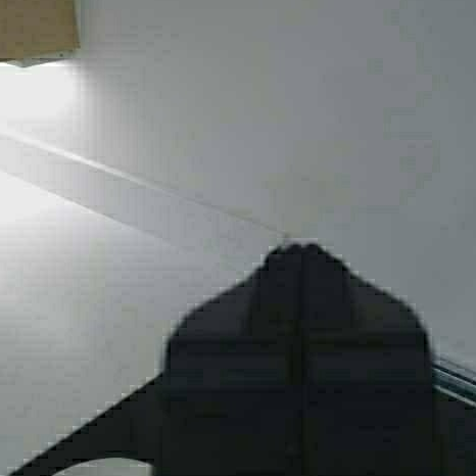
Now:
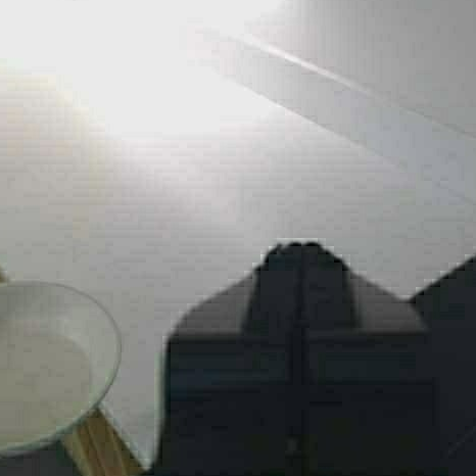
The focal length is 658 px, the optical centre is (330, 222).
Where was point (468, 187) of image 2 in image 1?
[243, 263]
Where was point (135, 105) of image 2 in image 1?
out of view
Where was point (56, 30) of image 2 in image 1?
out of view
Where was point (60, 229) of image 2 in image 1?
out of view
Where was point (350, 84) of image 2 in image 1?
[137, 180]
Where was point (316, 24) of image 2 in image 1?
[102, 128]
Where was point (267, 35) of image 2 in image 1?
[61, 141]
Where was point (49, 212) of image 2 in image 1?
out of view
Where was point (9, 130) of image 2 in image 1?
out of view
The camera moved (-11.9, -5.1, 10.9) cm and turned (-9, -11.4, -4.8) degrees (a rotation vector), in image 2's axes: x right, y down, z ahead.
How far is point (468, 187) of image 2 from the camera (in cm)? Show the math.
Match in image 1: (243, 263)
Lens distortion: small
Corrected for the turn = (243, 263) rotated by (9, 11.4, 4.8) degrees = (376, 157)
Parallax in x = 376 - 468 = -92 px
Pixels from centre = 376 - 330 = 46 px
Depth = (focal length × move right - pixels from centre × move ahead) / parallax = (658 × (-11.9) - 46 × 10.9) / (-92) = (-7830.2 - 501.4) / (-92) = -8331.6 / (-92) = 90.6 cm
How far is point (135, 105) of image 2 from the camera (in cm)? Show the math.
Match in image 1: out of view, so can't triangulate
Estimated depth ≈ 118.6 cm
